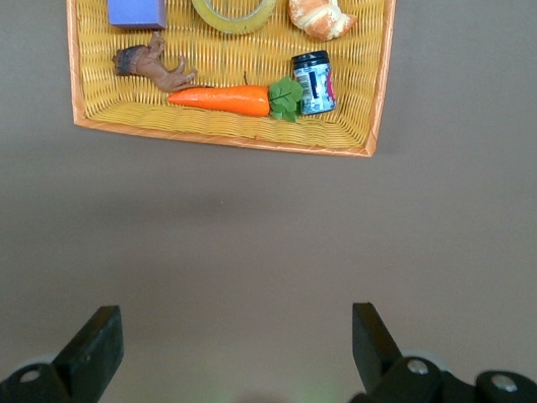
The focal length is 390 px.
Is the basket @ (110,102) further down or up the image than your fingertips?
The basket @ (110,102) is further up in the image.
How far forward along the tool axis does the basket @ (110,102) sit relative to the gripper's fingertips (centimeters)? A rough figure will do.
The basket @ (110,102): 39 cm.
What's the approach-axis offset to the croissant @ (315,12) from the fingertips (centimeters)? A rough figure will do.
About 36 cm along the axis.
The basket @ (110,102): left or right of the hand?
Left for the basket @ (110,102).
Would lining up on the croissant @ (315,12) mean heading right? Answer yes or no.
yes
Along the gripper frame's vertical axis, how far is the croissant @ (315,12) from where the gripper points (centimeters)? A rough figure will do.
The gripper should go 21 cm up.
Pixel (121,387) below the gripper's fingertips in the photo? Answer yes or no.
Yes.
